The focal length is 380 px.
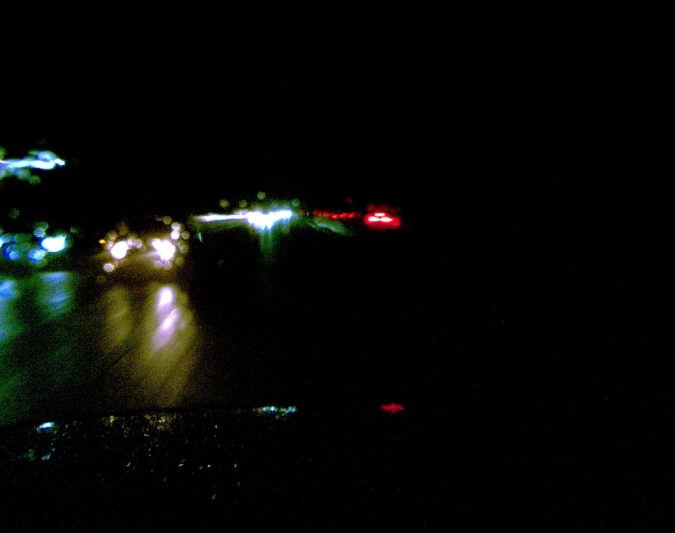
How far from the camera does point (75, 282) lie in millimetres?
8897

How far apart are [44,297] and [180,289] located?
111 inches

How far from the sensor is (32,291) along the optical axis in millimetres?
7960

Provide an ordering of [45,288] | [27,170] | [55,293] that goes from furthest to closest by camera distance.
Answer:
[27,170] → [45,288] → [55,293]

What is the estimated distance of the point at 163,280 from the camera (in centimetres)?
914

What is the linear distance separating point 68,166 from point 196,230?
450 cm

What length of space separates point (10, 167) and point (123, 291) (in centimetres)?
658

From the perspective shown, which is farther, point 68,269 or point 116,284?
point 68,269

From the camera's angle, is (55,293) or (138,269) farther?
(138,269)

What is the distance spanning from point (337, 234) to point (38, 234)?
1425cm

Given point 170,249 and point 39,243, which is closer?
point 170,249

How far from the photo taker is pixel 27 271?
1047 cm

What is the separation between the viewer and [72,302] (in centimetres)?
687

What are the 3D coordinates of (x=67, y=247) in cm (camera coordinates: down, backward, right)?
(-50, -1058, -830)

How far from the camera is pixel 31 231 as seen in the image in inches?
401

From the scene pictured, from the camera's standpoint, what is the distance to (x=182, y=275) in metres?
9.65

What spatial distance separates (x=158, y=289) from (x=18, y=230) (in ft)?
19.1

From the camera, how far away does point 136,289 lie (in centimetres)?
864

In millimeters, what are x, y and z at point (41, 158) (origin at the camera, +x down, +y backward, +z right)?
(-3515, -11030, -9909)

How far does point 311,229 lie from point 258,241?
1158 cm

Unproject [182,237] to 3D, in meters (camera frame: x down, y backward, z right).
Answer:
(-0.77, -9.90, -4.28)

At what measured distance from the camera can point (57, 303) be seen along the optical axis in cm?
690

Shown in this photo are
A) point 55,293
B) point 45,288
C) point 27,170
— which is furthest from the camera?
point 27,170
